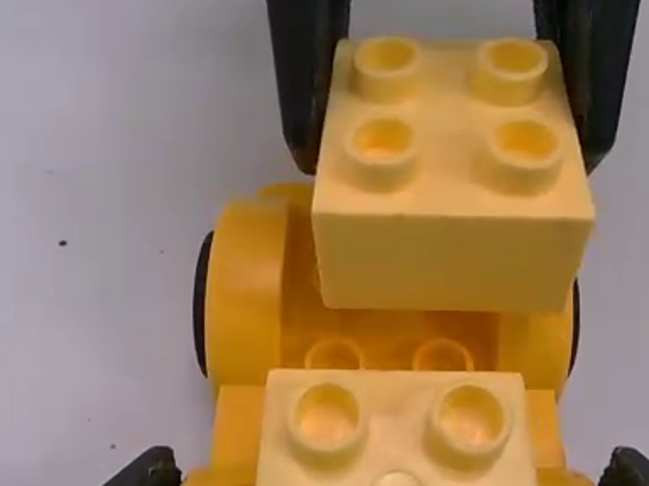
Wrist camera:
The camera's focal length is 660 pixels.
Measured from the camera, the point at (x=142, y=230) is 5.6 inches away.
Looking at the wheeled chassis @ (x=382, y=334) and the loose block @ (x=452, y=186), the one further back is the wheeled chassis.
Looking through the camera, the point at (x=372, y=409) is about 3.1 inches away.
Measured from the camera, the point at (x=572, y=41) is 3.3 inches away.
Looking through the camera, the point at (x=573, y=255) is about 3.1 inches away.
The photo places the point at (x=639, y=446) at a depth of 4.4 inches.
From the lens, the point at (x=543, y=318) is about 3.9 inches away.
